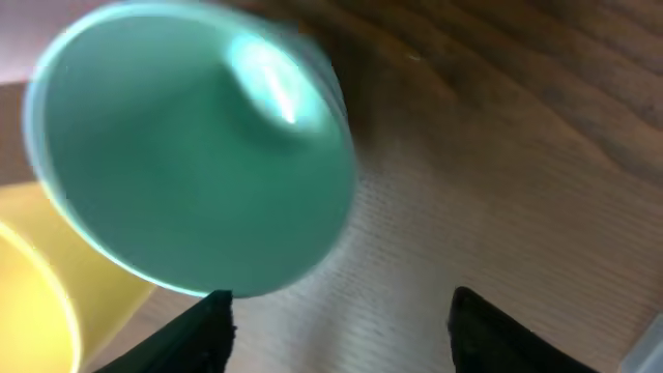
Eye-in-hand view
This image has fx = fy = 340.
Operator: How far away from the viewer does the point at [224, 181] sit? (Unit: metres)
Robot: ~0.132 metres
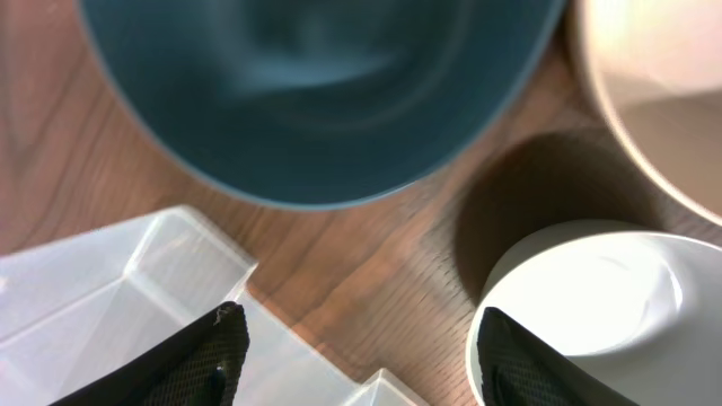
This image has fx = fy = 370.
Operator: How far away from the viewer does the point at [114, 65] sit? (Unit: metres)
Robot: ~0.147 metres
